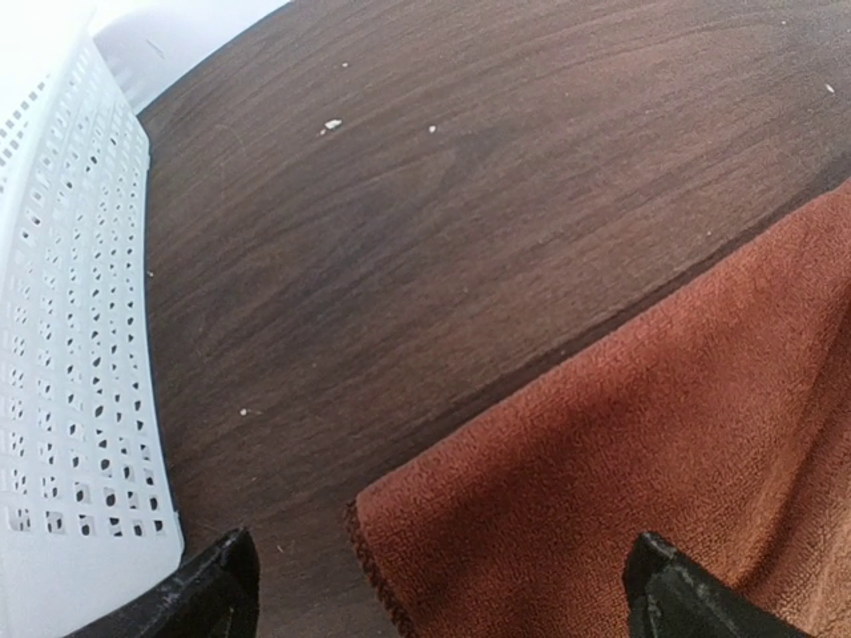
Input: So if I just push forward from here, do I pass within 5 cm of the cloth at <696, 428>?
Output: No
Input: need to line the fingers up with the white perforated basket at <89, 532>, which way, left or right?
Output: Left
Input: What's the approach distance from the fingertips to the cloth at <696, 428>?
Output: 3.1 cm
